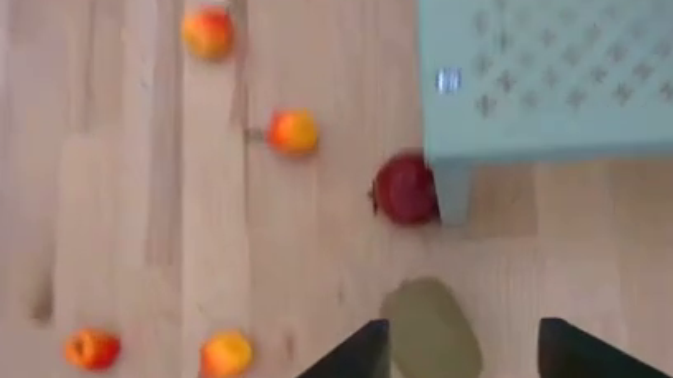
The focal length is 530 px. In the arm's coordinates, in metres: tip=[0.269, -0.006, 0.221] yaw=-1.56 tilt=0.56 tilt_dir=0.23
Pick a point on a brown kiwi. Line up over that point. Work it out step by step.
Brown kiwi: at (432, 339)
Where the gripper would land: (476, 345)
Gap right in the picture ≈ -0.024 m
Gap up in the picture ≈ 0.004 m
Picture right, in the arm's axes = (cos(yaw), sin(yaw)) = (cos(-1.56), sin(-1.56)) = (0.011, -1.000)
Picture up, in the arm's axes = (-sin(yaw), cos(yaw)) = (1.000, 0.011)
Move = gap right * picture right + gap up * picture up = -0.024 * (0.011, -1.000) + 0.004 * (1.000, 0.011) = (0.004, 0.024) m
New position = tip + move = (0.269, -0.006) + (0.004, 0.024) = (0.273, 0.018) m
Distance to move = sqrt(0.004^2 + 0.024^2) = 0.024 m
Lined up before the move (within 0.02 m)? 0.024 >= 0.02, so no
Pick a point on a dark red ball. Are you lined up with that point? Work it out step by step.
Dark red ball: at (408, 190)
Where the gripper would land: (476, 345)
Gap right in the picture ≈ -0.038 m
Gap up in the picture ≈ 0.089 m
Picture right, in the arm's axes = (cos(yaw), sin(yaw)) = (cos(-1.56), sin(-1.56)) = (0.011, -1.000)
Picture up, in the arm's axes = (-sin(yaw), cos(yaw)) = (1.000, 0.011)
Move = gap right * picture right + gap up * picture up = -0.038 * (0.011, -1.000) + 0.089 * (1.000, 0.011) = (0.089, 0.039) m
New position = tip + move = (0.269, -0.006) + (0.089, 0.039) = (0.358, 0.033) m
Distance to move = sqrt(0.089^2 + 0.039^2) = 0.097 m
Lined up (within 0.02 m)? 0.097 >= 0.02, so no
